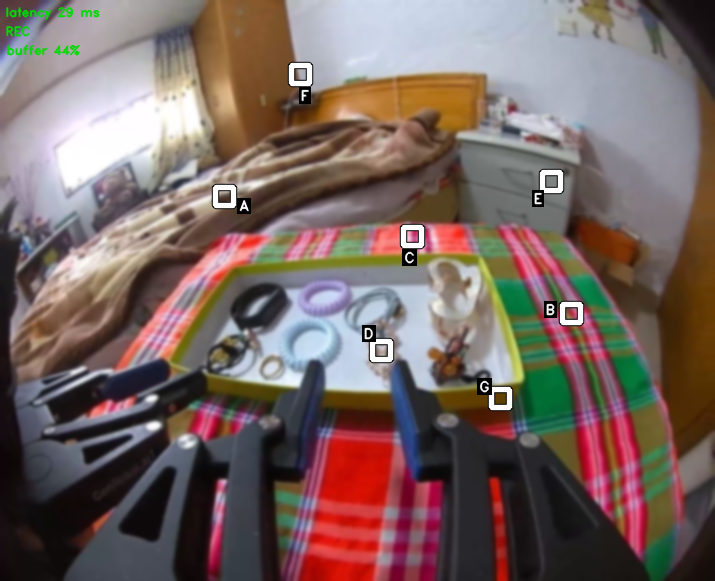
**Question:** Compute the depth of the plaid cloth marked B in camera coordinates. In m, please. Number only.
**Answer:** 0.216

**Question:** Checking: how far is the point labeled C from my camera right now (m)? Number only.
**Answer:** 0.350

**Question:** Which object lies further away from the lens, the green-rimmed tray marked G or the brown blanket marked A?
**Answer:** brown blanket

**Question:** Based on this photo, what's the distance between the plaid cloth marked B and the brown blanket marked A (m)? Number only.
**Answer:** 0.911

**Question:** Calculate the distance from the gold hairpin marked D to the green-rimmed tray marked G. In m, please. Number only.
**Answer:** 0.102

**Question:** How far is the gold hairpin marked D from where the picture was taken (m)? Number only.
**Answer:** 0.222

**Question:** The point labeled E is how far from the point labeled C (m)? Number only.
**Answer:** 0.605

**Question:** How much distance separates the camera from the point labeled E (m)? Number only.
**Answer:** 0.591

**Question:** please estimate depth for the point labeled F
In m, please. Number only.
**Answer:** 1.568

